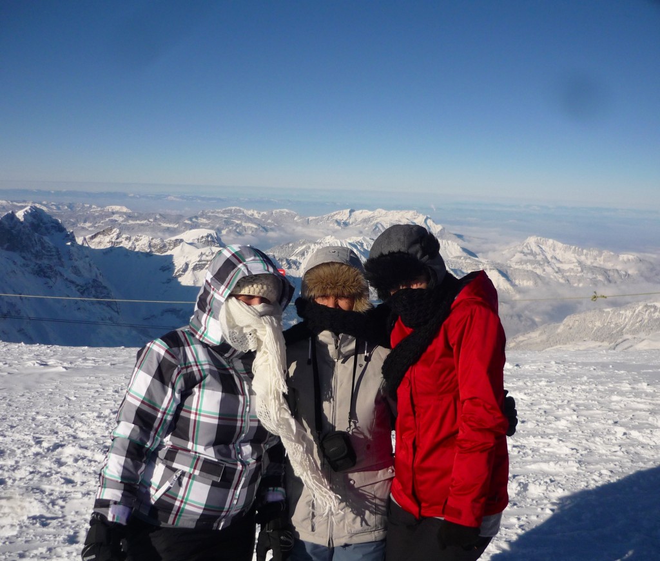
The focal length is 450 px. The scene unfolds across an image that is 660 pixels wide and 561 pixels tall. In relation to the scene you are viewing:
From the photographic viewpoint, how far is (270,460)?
8.07 ft

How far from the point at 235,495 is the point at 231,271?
45.4 inches

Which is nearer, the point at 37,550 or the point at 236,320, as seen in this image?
the point at 236,320

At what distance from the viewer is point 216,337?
7.18 feet

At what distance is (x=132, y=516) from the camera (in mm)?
2254

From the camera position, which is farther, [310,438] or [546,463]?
[546,463]

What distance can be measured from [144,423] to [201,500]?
488mm

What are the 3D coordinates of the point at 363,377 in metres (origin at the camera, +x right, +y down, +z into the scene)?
(0.18, 0.51, 2.35)

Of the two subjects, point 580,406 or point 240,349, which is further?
point 580,406

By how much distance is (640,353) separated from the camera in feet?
43.4

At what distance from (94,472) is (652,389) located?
9.49 metres

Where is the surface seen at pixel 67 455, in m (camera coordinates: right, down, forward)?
(-3.26, 2.18, 5.56)

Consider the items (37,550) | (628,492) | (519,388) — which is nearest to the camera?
(37,550)

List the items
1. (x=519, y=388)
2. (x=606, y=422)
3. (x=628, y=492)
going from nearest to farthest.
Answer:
(x=628, y=492)
(x=606, y=422)
(x=519, y=388)

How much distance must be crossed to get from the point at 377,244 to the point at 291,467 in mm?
1309

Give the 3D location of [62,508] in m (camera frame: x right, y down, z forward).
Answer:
(-2.64, 2.24, 4.40)

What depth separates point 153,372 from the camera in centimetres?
212

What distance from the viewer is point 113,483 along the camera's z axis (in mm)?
2098

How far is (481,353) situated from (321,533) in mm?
1275

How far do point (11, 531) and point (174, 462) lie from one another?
3017 millimetres

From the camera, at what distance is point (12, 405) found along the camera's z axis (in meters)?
7.31

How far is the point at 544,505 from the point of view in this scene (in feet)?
15.2

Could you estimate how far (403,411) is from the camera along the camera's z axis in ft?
7.36
